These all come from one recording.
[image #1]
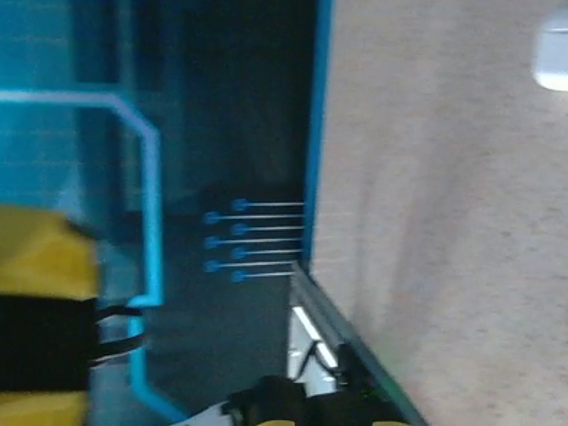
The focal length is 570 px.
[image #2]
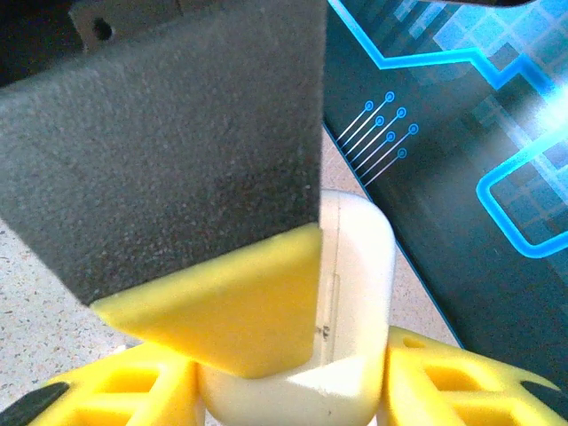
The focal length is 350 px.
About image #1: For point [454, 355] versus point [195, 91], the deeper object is point [195, 91].
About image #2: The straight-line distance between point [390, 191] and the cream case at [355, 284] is 0.578 m.
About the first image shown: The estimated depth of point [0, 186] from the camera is 0.718 m.
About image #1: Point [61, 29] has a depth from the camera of 0.685 m.
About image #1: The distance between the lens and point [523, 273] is 0.352 m.
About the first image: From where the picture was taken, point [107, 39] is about 0.701 m away.
